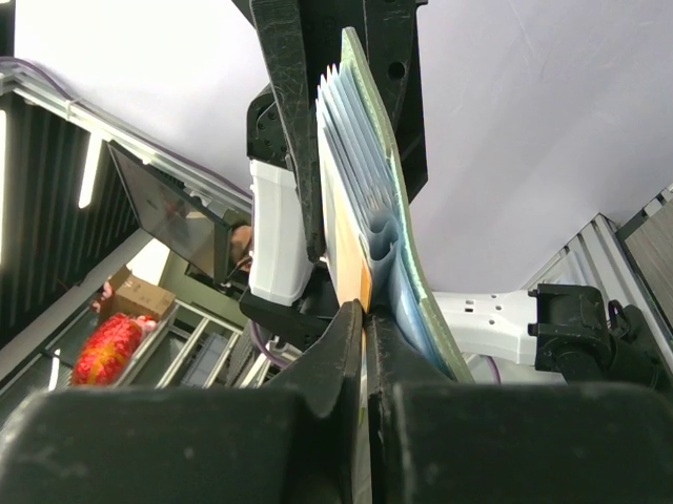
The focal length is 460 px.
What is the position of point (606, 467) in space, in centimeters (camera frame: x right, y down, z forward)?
(1.8, 1.5, 2.9)

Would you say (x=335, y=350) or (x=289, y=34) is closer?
(x=335, y=350)

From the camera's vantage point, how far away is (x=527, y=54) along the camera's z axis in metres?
0.584

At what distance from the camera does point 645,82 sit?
0.569m

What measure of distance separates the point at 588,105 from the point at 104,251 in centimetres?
474.7

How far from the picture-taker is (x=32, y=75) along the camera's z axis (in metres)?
0.754

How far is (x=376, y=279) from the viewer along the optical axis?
13.0 centimetres

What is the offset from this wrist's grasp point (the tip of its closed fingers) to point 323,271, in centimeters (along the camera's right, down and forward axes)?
(-2.3, 0.3, 38.2)

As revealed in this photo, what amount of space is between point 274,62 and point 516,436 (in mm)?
205

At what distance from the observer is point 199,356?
4.204m

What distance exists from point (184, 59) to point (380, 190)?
2.190 ft

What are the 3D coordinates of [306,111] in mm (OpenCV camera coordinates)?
(-13, -62, 205)

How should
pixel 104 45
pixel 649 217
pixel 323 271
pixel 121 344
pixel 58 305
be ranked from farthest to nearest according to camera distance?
pixel 58 305 → pixel 121 344 → pixel 104 45 → pixel 649 217 → pixel 323 271

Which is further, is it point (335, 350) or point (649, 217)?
point (649, 217)

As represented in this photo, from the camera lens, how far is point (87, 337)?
4156 mm

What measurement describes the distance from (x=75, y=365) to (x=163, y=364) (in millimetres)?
681

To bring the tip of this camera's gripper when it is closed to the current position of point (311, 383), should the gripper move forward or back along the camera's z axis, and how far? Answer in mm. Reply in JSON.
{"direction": "back", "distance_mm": 67}

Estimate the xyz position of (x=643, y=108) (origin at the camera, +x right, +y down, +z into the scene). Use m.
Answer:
(0.418, -0.196, 0.586)

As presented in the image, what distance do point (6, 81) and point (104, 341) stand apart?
3432mm

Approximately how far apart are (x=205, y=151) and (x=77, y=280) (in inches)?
166.81

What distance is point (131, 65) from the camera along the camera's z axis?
0.717m

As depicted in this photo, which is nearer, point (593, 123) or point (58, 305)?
point (593, 123)

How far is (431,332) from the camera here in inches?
4.37

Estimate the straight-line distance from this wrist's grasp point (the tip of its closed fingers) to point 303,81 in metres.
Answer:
0.114

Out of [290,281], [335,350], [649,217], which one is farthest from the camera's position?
[649,217]

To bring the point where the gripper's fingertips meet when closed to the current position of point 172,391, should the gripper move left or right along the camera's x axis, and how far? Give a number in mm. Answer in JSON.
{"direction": "left", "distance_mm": 21}

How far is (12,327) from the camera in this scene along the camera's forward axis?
378.6 cm
